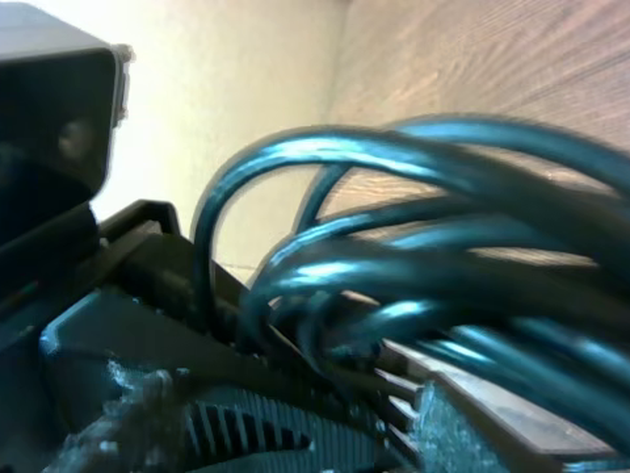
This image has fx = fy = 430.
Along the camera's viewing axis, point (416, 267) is 3in out.
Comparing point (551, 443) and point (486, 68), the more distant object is point (486, 68).
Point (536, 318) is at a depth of 3in.
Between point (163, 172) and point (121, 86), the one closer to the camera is point (121, 86).
